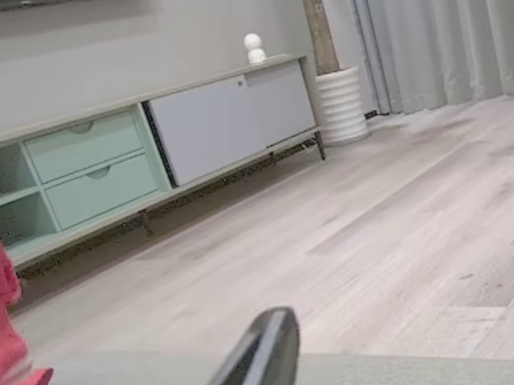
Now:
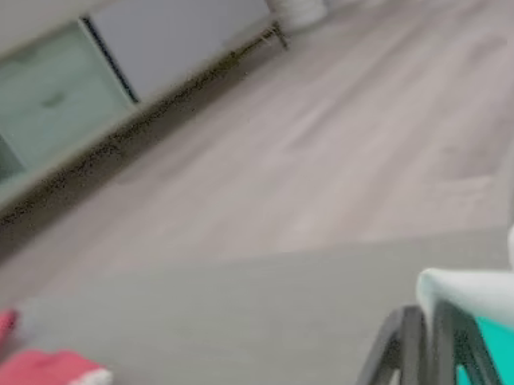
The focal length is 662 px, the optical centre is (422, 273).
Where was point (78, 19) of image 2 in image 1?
[138, 103]
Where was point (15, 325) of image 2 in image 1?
[47, 382]
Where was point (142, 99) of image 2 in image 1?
[181, 184]
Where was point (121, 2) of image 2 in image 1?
[180, 94]
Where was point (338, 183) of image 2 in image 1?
[355, 291]
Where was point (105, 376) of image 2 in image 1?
out of view
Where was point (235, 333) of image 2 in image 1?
out of view
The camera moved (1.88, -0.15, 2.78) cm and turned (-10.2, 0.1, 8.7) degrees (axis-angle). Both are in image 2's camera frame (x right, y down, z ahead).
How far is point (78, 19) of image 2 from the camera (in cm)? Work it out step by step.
Match in image 1: (138, 103)
Lens distortion: small
Corrected for the turn = (138, 103) rotated by (10.2, -0.1, -8.7) degrees = (87, 19)
Parallax in x = 87 - 78 = 9 px, too small to triangulate
Estimated depth ≈ 205.8 cm
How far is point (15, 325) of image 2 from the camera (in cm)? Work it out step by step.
Match in image 1: (47, 382)
Lens distortion: small
Corrected for the turn = (47, 382) rotated by (10.2, -0.1, -8.7) degrees = (65, 318)
Parallax in x = 65 - 15 = 50 px
Pixels from centre = 65 - 422 = -357 px
Depth = (focal length × move right - pixels from centre × move ahead) / parallax = (662 × 1.88 - (-357) × 2.78) / 50 = (1244.56 - (-992.46)) / 50 = 2237.02 / 50 = 44.7 cm
